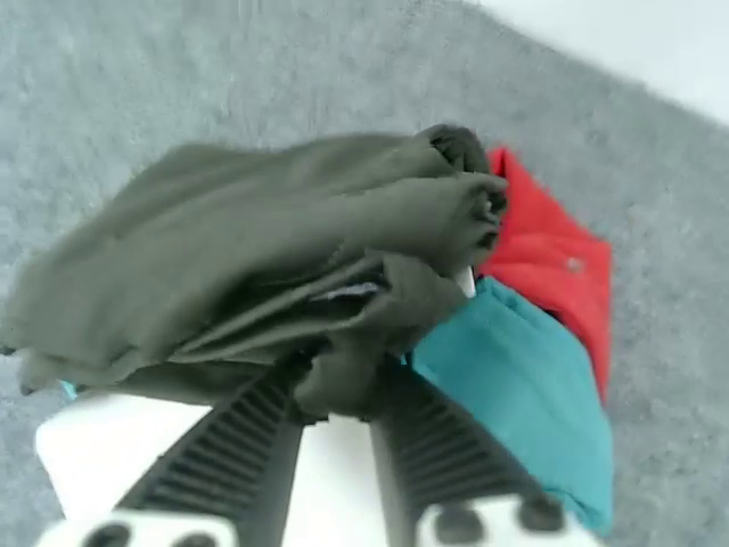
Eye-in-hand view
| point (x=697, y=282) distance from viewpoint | 0.25 meters |
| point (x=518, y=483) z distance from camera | 0.09 meters |
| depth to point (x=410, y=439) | 0.10 meters |
